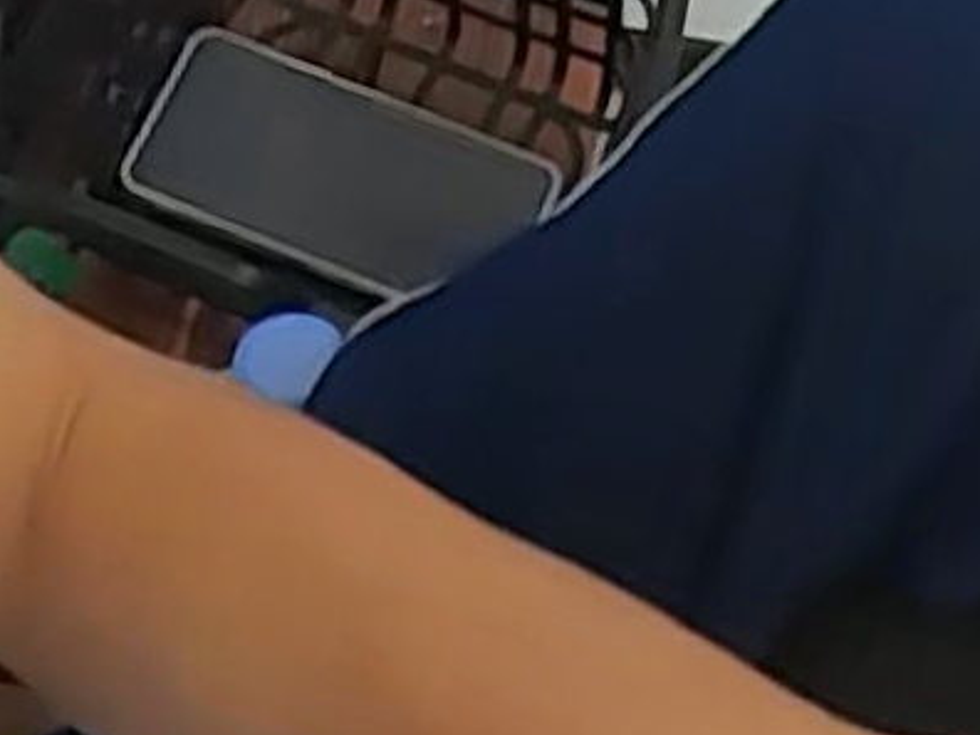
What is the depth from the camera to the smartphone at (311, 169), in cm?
75.3
